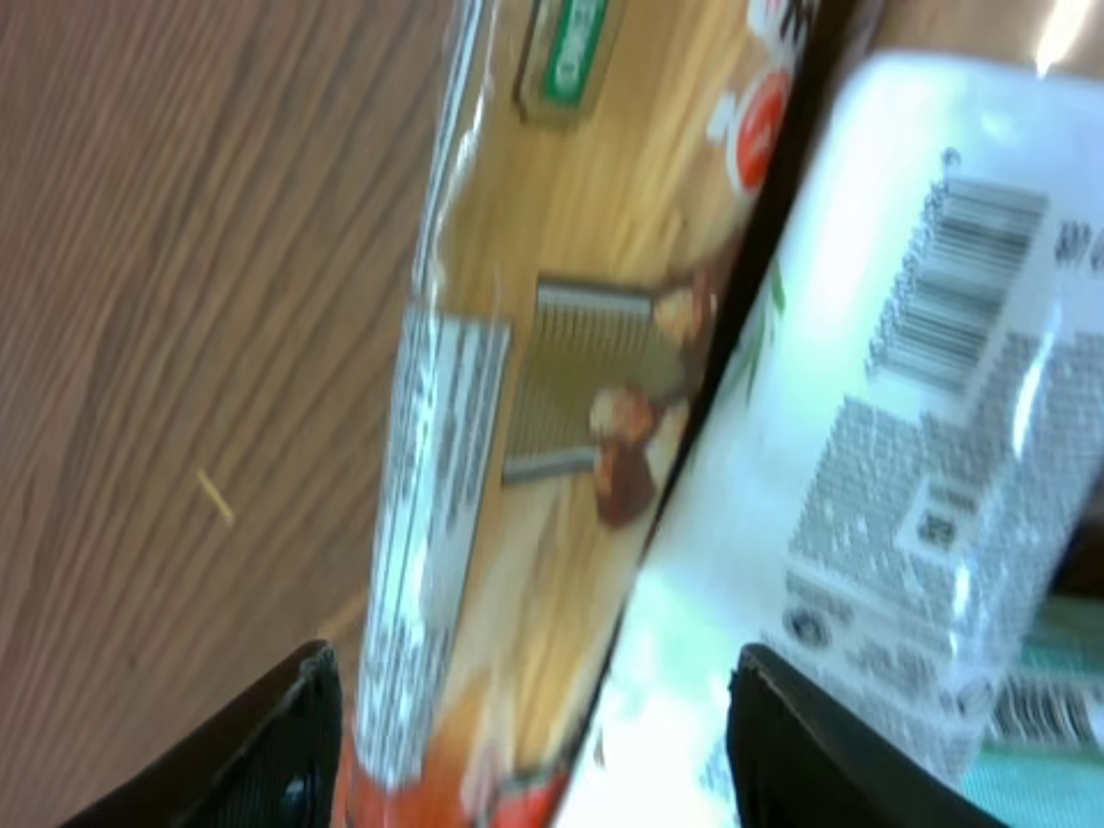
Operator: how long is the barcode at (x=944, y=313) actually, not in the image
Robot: Approximately 1.1 inches.
